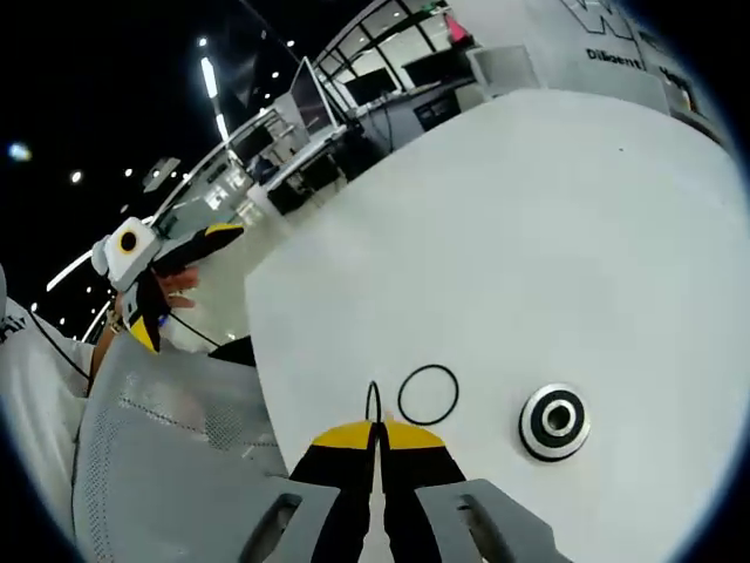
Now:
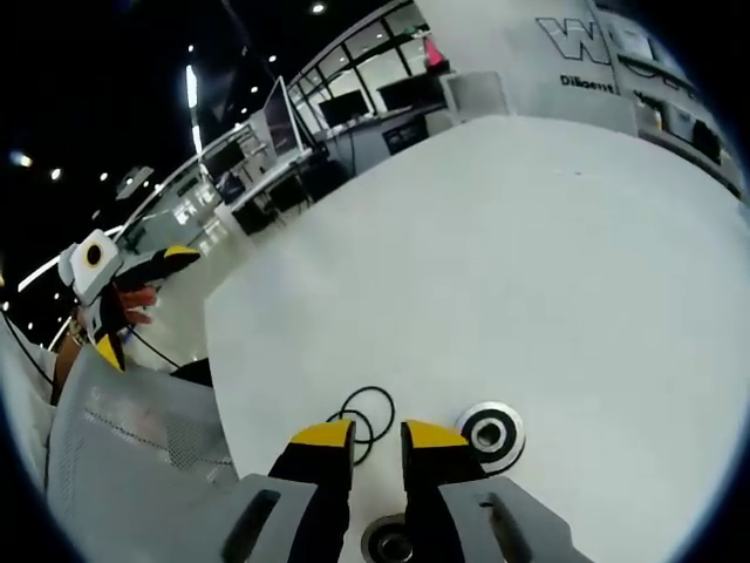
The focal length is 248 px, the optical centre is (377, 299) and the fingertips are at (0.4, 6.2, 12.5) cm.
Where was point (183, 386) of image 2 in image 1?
[224, 367]
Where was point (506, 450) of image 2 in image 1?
[574, 435]
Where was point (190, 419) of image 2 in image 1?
[231, 400]
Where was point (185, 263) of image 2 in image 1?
[227, 240]
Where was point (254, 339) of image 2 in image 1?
[300, 317]
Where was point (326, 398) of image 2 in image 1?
[381, 376]
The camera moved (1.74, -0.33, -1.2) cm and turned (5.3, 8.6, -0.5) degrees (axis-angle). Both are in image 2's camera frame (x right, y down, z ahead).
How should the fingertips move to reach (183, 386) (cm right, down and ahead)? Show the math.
Match in image 1: (224, 367)
Lens distortion: too large to triangulate
Depth by eye ≈ 22.4 cm
Right of the camera ≈ -24.2 cm
Down from the camera ≈ 10.8 cm
Offset = (right, down, depth) − fingertips = (-24.2, 10.8, 22.4) − (0.4, 6.2, 12.5) = (-24.6, 4.6, 9.9) cm
Between the fingers? no
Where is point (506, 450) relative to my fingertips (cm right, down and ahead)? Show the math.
Match in image 1: (574, 435)
Lens distortion: too large to triangulate
Depth by eye ≈ 10.0 cm
Right of the camera ≈ 6.7 cm
Down from the camera ≈ 7.9 cm
Offset = (right, down, depth) − fingertips = (6.7, 7.9, 10.0) − (0.4, 6.2, 12.5) = (6.3, 1.7, -2.5) cm
Between the fingers? no
